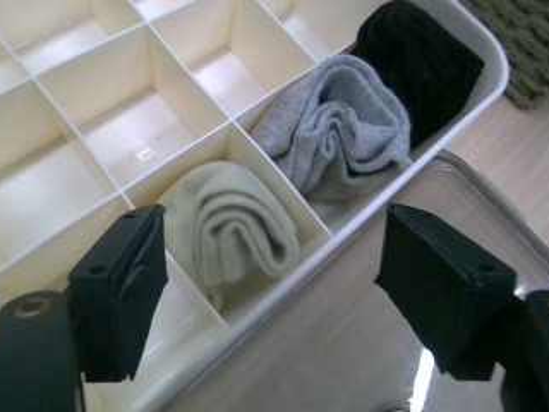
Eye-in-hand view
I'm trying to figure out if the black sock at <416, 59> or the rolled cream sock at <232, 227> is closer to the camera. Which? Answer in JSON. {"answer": "rolled cream sock"}
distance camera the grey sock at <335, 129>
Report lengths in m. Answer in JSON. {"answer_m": 0.159}
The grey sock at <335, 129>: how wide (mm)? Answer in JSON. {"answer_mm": 54}
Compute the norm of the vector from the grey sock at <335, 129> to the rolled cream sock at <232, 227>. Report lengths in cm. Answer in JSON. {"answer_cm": 6.8}
